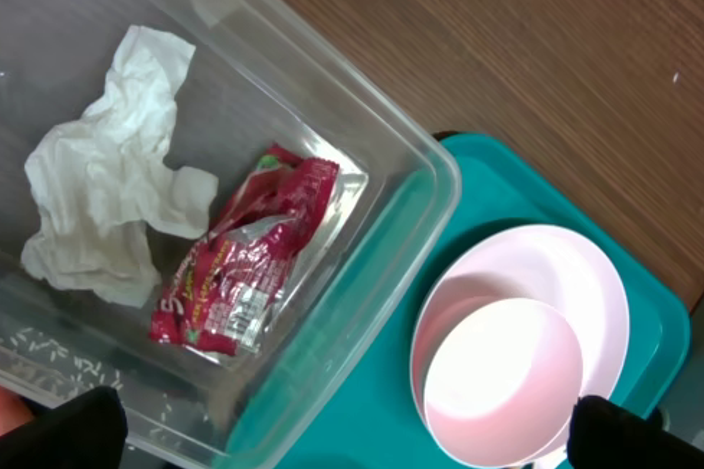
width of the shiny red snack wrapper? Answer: roughly 2.0 inches
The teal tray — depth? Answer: Estimated at 13.6 inches.
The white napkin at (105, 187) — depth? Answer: Maybe 9.5 inches.
